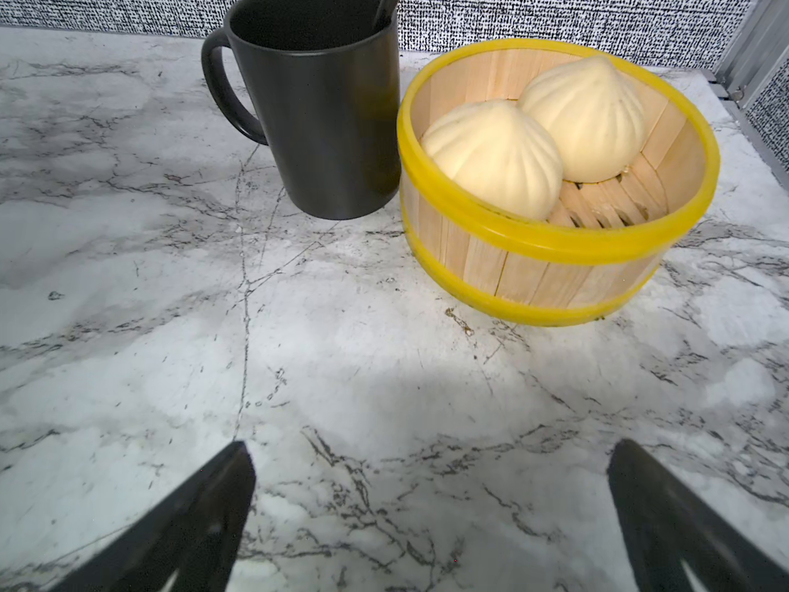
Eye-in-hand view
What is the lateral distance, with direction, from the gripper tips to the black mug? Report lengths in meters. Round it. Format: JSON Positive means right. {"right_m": -0.05}
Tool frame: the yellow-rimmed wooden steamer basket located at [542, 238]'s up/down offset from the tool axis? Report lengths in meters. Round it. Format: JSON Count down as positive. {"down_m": -0.03}
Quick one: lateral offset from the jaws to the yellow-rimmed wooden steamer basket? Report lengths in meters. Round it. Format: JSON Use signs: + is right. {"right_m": 0.04}
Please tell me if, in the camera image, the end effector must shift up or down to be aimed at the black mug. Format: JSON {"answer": "up"}
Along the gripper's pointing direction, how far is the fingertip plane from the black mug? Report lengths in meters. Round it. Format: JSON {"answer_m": 0.12}
